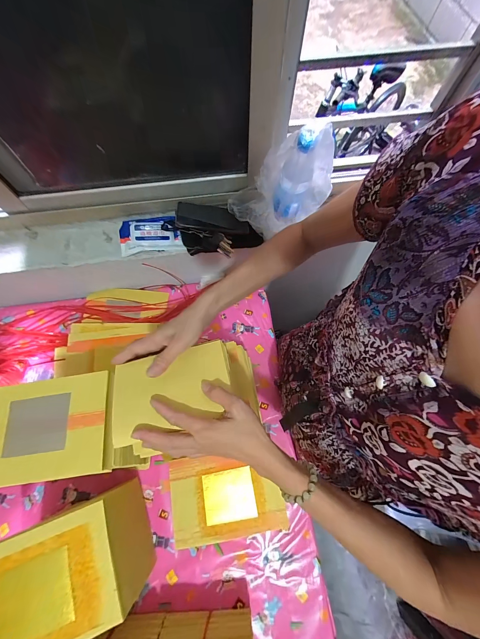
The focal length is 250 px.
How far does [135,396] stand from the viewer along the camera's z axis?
1.143 ft

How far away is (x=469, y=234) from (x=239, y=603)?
2.311ft

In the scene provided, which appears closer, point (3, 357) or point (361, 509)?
point (361, 509)

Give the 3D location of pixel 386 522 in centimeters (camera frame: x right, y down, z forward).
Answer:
(16.7, 23.1, 28.3)

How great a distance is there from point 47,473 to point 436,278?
0.584m

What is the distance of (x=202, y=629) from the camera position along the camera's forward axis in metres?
0.439

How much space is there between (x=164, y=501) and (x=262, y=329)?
454 millimetres

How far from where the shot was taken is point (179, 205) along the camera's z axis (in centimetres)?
60.4

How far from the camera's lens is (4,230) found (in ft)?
1.998

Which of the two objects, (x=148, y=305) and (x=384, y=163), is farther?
(x=148, y=305)

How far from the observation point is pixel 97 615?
1.166 ft

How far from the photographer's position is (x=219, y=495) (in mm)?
529

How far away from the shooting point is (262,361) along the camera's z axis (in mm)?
644

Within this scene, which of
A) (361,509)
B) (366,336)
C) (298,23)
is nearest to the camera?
(366,336)

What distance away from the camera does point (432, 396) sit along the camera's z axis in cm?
19.3

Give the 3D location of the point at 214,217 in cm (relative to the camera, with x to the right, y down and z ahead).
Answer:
(-6.5, -26.4, 64.0)

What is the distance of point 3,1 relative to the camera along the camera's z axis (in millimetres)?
431

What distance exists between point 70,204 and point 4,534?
2.348ft

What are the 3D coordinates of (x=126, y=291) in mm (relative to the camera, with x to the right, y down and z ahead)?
(-320, -81, 704)

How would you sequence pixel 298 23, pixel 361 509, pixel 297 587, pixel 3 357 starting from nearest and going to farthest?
pixel 361 509 < pixel 298 23 < pixel 297 587 < pixel 3 357

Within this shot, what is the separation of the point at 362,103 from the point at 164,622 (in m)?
2.150

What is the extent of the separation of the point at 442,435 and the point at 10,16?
897 mm

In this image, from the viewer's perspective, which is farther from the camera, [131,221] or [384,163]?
[131,221]
